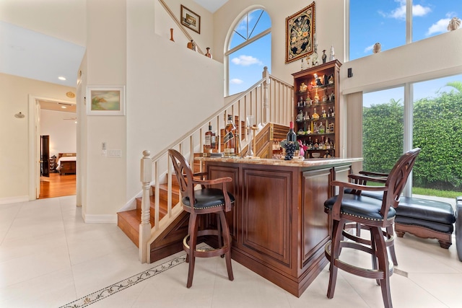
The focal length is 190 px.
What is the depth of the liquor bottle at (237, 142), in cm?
232.8
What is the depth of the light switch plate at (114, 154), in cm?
314.8
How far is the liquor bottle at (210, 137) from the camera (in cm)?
233.7
